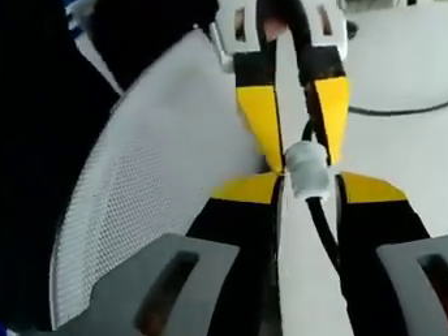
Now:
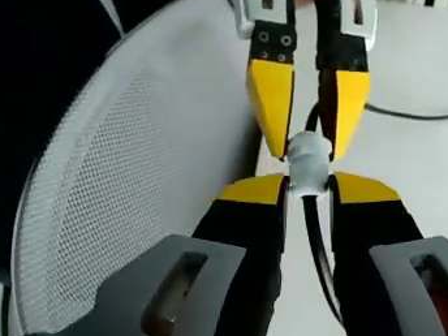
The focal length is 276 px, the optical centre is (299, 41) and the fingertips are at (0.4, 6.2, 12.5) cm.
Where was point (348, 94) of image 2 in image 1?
[329, 99]
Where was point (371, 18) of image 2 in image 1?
[340, 27]
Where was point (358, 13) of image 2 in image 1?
[326, 25]
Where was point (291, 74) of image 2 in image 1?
[273, 94]
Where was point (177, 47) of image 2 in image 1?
[173, 95]
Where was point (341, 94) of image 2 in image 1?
[324, 101]
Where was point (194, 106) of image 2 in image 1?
[199, 147]
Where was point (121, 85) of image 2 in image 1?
[127, 140]
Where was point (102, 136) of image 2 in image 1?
[118, 189]
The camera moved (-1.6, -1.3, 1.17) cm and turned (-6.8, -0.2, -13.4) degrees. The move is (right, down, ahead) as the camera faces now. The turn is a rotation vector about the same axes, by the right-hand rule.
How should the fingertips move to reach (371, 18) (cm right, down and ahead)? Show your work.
In image 1: (340, 27)
Lens distortion: too large to triangulate
Depth: about 16.8 cm
Right of the camera = (x - centre x) * depth / focal length = (371 - 299) * 16.8 / 276 = 4.4 cm
Down from the camera = (y - centre y) * depth / focal length = (18 - 41) * 16.8 / 276 = -1.4 cm
Offset = (right, down, depth) - fingertips = (4.4, -1.4, 16.8) - (0.4, 6.2, 12.5) = (4.0, -7.6, 4.3) cm
Would closing now pinch that exact spot? no
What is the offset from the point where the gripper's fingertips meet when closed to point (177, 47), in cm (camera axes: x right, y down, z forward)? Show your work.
In image 1: (173, 95)
Lens distortion: too large to triangulate
Depth: about 28.2 cm
Right of the camera: about -13.3 cm
Down from the camera: about 0.6 cm
Offset = (right, down, depth) - fingertips = (-13.3, 0.6, 28.2) - (0.4, 6.2, 12.5) = (-13.7, -5.6, 15.7) cm
Would closing now pinch that exact spot? no
